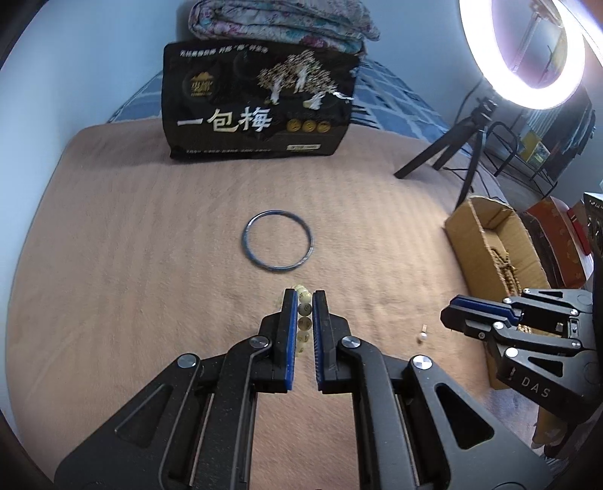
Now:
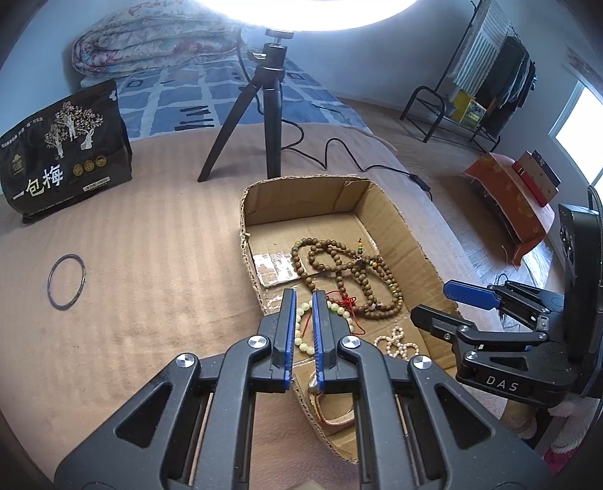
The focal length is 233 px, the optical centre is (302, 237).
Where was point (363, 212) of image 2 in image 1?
[502, 231]
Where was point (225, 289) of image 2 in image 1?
[446, 270]
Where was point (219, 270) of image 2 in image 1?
[439, 254]
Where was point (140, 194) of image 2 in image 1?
[353, 173]
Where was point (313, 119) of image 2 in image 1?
hidden
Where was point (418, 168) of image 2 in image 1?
hidden
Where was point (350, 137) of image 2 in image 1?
hidden
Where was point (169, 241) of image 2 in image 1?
[398, 223]
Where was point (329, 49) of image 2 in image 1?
[423, 72]
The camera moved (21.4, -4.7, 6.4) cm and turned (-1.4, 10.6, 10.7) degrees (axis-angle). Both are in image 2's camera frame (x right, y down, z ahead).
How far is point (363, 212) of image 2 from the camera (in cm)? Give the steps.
Same point in image 1: (502, 231)
Lens distortion: too large to triangulate
Depth ≈ 30.2 cm
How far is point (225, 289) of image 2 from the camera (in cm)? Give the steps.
Same point in image 1: (446, 270)
Lens distortion: too large to triangulate
Depth ≈ 22.0 cm
